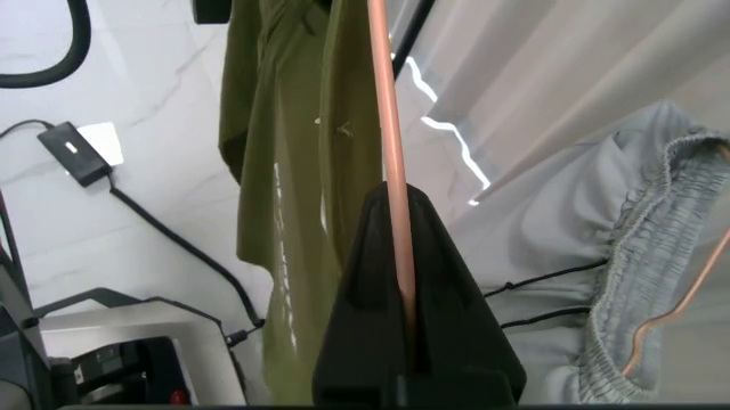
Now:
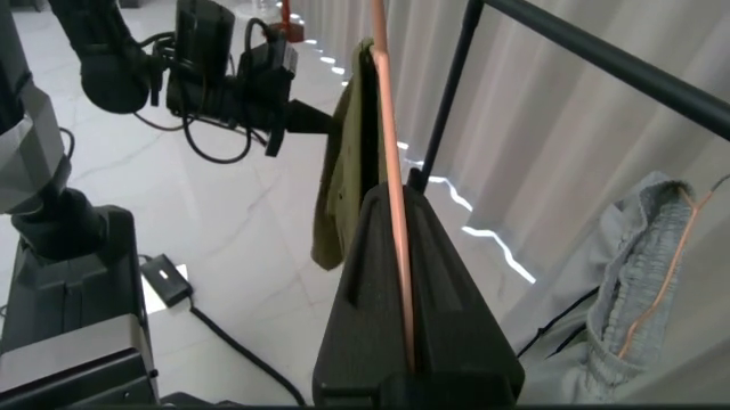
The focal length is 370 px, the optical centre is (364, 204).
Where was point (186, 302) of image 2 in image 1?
[105, 182]
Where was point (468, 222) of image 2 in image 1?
[429, 113]
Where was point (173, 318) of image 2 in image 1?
[90, 199]
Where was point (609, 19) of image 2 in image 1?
out of view
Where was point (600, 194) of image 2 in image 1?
[576, 103]
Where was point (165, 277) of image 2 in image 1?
[74, 151]
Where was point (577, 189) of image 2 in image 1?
[553, 93]
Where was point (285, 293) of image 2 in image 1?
[223, 177]
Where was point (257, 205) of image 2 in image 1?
[188, 69]
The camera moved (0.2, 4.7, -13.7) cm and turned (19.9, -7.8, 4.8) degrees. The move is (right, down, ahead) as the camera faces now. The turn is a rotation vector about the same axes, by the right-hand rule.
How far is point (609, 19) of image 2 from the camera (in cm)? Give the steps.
In image 1: out of view, so can't triangulate
Depth by eye ≈ 101.7 cm
